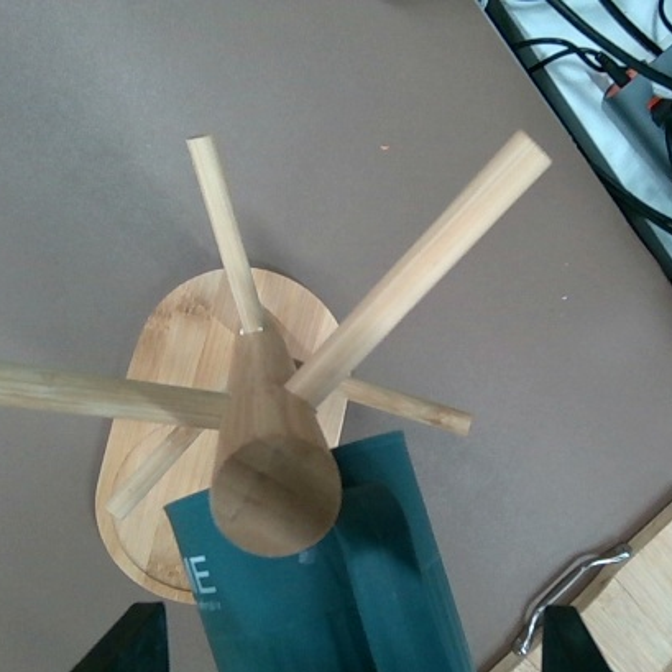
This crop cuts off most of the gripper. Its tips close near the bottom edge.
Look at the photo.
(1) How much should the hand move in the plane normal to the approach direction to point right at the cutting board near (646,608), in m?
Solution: Right by 0.205 m, then down by 0.127 m.
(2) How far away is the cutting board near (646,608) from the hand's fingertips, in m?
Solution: Roughly 0.398 m.
